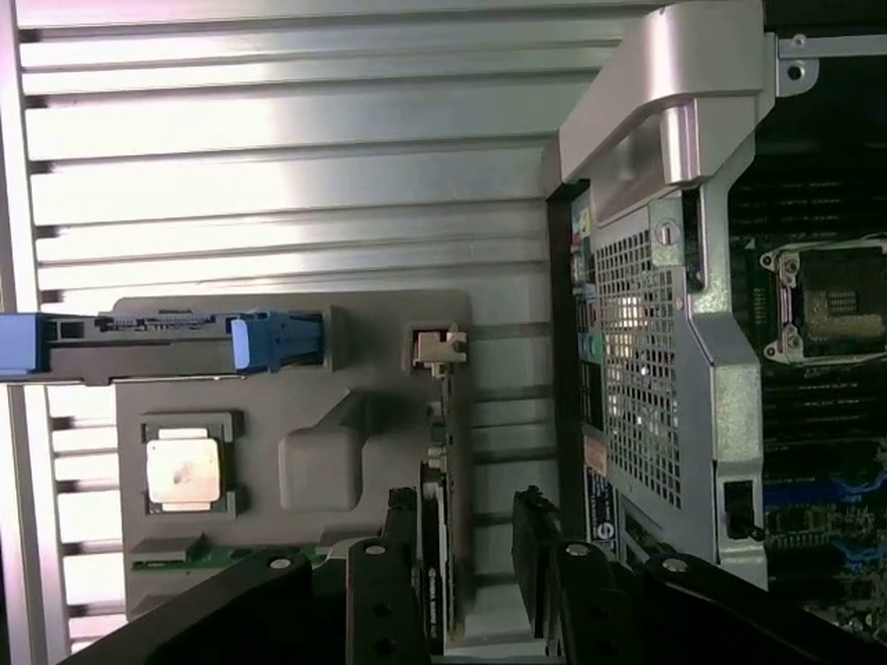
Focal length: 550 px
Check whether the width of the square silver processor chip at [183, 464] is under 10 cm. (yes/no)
yes
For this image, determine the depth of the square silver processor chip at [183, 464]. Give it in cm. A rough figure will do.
I'd estimate 32 cm.
